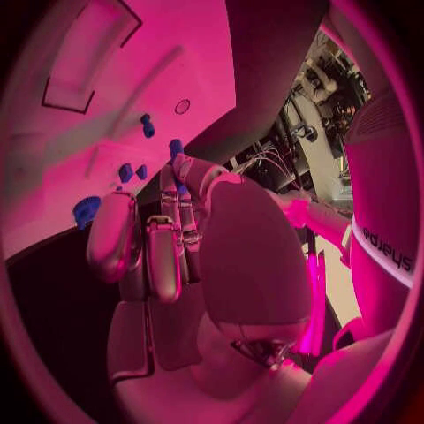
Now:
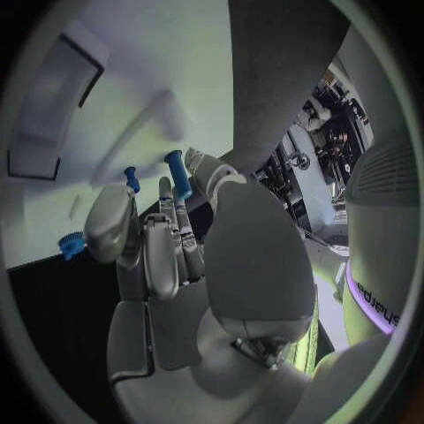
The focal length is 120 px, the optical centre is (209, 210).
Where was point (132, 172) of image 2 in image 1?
[148, 120]
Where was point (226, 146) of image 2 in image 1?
[230, 102]
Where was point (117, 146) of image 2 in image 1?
[138, 92]
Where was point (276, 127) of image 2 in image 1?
[277, 88]
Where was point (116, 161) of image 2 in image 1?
[135, 107]
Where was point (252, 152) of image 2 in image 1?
[255, 113]
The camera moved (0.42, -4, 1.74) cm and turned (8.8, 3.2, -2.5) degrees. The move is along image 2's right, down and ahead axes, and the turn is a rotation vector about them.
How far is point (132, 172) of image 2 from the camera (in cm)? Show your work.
Same point in image 1: (148, 120)
Lens distortion: too large to triangulate
Depth by eye: about 10.3 cm
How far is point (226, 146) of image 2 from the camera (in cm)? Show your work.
Same point in image 1: (230, 102)
Lens distortion: too large to triangulate
Depth by eye: about 19.4 cm
